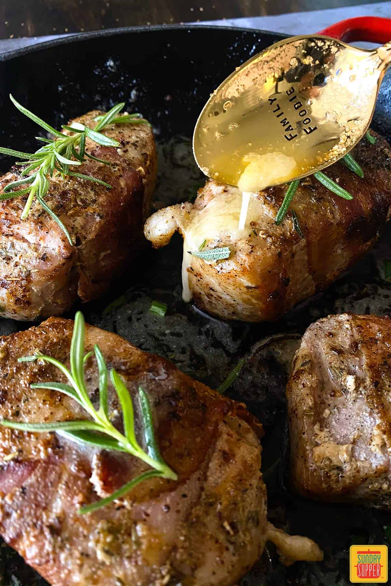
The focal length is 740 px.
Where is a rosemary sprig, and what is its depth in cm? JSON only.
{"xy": [325, 183], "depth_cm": 28.5}
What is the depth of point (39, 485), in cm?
23.1
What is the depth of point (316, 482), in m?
0.251
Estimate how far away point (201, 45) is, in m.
0.359
